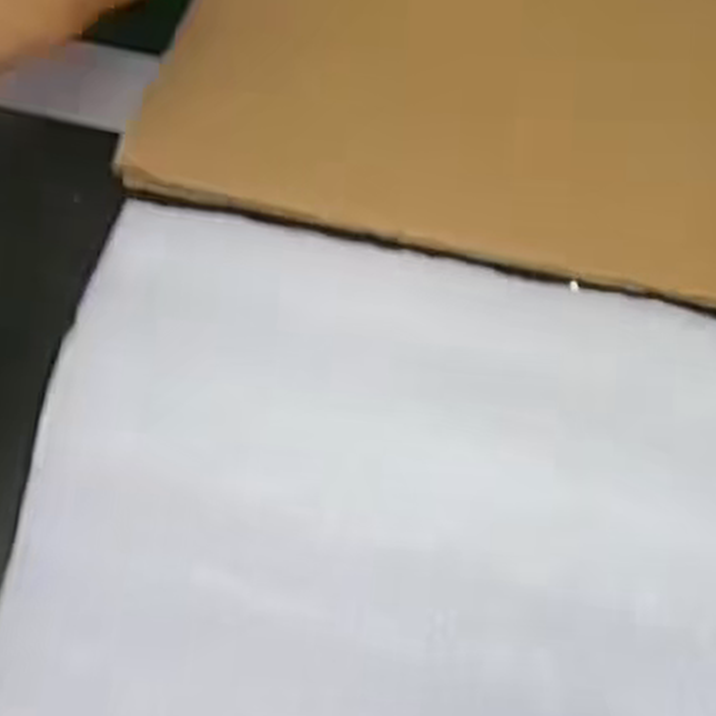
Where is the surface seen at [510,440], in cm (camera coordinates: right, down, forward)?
(4.7, 2.6, 33.9)

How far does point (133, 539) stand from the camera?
13.50 inches

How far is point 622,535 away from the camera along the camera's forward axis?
32.0 cm

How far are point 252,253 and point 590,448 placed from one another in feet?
0.434

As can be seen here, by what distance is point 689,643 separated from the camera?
1.007ft

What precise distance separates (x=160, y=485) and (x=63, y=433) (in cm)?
3.6

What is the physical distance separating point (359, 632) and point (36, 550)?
0.101 metres

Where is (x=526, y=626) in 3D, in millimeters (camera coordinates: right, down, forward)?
(49, 77, 316)

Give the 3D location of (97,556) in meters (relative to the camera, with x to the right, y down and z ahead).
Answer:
(-0.077, 0.059, 0.342)

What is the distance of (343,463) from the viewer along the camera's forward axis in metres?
0.346

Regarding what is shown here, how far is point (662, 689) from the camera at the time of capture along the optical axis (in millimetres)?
303

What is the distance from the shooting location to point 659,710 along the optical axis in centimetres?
30.1

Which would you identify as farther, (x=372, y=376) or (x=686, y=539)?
(x=372, y=376)

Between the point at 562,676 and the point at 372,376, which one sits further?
the point at 372,376

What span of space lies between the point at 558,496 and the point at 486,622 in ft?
0.140

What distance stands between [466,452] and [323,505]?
4.7 centimetres

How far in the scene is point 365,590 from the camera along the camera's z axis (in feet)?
1.084

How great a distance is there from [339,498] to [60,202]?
0.227 metres

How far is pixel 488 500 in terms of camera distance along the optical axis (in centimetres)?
33.3

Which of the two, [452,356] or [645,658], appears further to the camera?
[452,356]

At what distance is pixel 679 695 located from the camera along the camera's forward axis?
0.302 m
